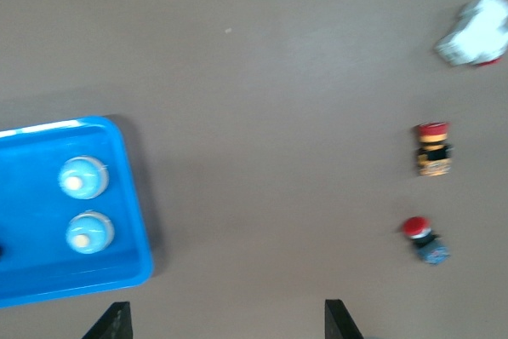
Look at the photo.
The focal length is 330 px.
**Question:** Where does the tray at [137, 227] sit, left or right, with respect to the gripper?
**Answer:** Left, no doubt.

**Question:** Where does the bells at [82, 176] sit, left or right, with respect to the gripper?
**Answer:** Left, no doubt.

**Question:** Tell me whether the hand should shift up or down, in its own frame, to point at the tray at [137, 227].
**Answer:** In the gripper's frame, the vertical direction toward the tray at [137, 227] is down.

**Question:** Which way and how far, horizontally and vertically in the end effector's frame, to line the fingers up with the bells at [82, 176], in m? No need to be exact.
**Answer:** It's 0.22m left and 0.04m up in the gripper's frame.

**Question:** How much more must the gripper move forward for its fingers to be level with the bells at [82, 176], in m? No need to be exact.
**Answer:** About 0.31m, forward only.

